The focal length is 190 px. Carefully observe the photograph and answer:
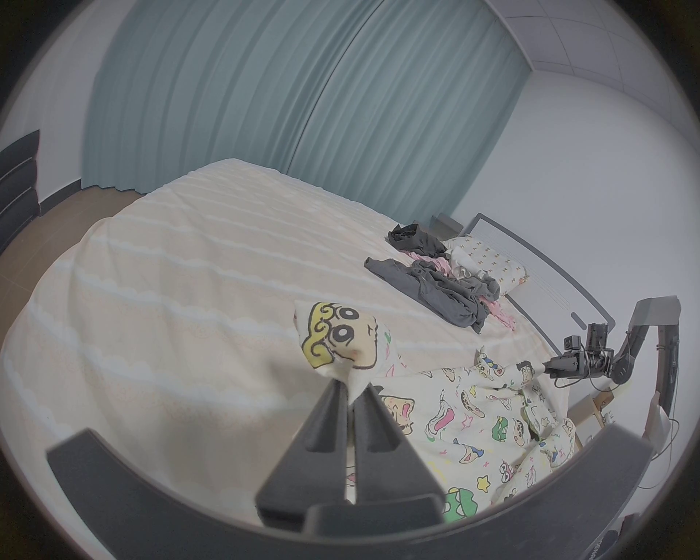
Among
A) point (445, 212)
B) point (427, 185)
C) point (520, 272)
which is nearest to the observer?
point (520, 272)

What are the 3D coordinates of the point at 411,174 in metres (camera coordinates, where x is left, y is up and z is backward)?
(-0.530, 0.891, -1.434)

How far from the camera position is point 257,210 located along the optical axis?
40.9 cm

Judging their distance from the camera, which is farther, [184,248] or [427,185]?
[427,185]

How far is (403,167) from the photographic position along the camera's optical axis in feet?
4.513

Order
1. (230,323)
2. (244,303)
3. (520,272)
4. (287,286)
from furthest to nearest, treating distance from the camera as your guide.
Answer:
(520,272), (287,286), (244,303), (230,323)

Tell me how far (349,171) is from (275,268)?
1.270 m

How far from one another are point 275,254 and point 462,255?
2.290 ft

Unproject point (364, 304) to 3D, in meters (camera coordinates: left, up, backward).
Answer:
(-0.025, -0.040, -0.308)

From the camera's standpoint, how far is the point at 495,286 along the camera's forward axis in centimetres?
56.7

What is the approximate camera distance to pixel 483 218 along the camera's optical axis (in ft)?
4.934

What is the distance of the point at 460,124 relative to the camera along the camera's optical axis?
1.198 metres

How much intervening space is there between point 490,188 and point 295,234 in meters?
1.980

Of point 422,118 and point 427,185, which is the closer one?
point 422,118

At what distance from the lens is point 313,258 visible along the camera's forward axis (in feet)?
1.148

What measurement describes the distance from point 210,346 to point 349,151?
142.3cm

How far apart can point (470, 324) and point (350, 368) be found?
47.4 cm

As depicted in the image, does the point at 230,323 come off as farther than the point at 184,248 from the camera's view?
No

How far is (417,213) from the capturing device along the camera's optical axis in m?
1.732

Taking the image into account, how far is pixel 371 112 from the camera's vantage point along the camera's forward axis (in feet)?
3.375

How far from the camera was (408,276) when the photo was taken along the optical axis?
0.431 m

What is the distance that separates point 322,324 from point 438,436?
0.182 m

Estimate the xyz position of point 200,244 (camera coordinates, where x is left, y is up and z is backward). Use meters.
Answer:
(0.220, 0.053, -0.233)
